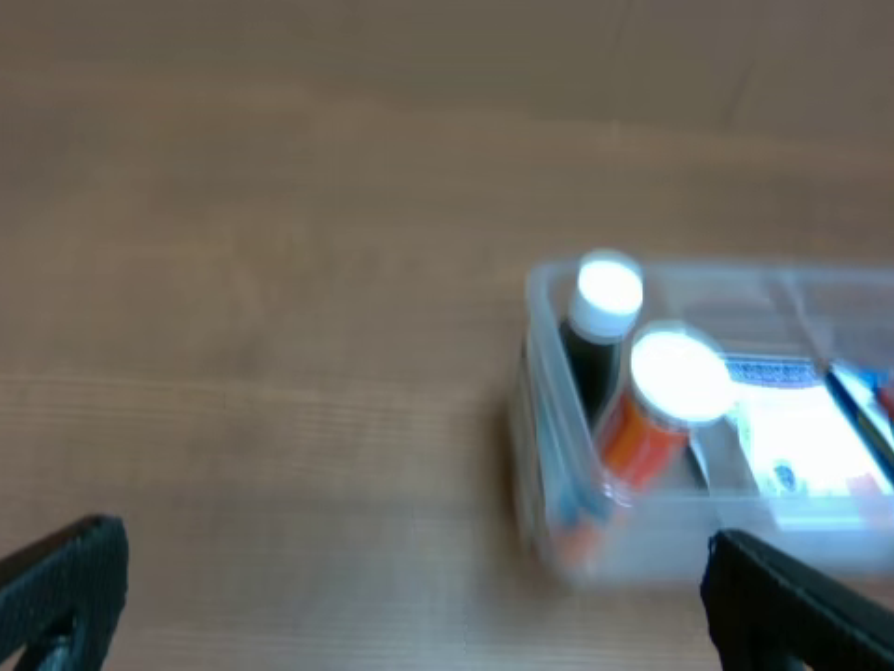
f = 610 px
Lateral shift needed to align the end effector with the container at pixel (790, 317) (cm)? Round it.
Right by 21cm.

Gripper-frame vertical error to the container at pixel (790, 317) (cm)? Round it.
Down by 6cm.

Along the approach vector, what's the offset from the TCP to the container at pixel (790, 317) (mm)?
Approximately 228mm.

